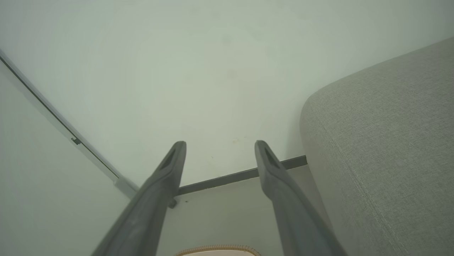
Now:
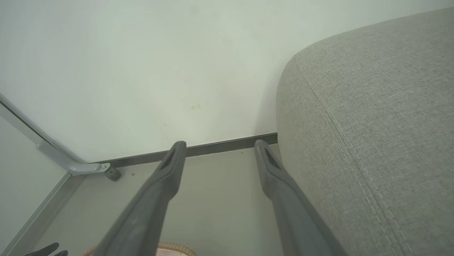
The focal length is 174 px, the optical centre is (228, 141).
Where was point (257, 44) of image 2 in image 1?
[280, 93]
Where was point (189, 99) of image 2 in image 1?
[231, 136]
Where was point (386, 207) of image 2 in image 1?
[365, 188]
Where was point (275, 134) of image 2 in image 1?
[303, 157]
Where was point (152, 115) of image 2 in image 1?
[203, 151]
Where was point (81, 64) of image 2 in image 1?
[154, 121]
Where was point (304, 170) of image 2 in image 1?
[325, 178]
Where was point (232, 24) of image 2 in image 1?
[260, 83]
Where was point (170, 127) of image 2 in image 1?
[217, 159]
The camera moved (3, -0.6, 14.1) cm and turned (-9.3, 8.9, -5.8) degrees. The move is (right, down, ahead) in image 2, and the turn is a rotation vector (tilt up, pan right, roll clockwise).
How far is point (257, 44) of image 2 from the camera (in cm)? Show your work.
Match in image 1: (280, 93)
Lens distortion: small
With the camera's turn undone = (280, 93) rotated by (9.3, -8.9, 5.8) degrees = (260, 68)
Shift in y = 68 - 44 = 24 px
Pixels from centre = 68 - 141 = -73 px
Depth = (focal length * move down - pixels from centre * move ahead) / shift = (174 * (-0.6) - (-73) * 14.1) / 24 = (-104.4 - (-1029.3)) / 24 = 924.9 / 24 = 38.5 cm
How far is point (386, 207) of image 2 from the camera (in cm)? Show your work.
Match in image 1: (365, 188)
Lens distortion: too large to triangulate
Depth by eye ≈ 11.1 cm
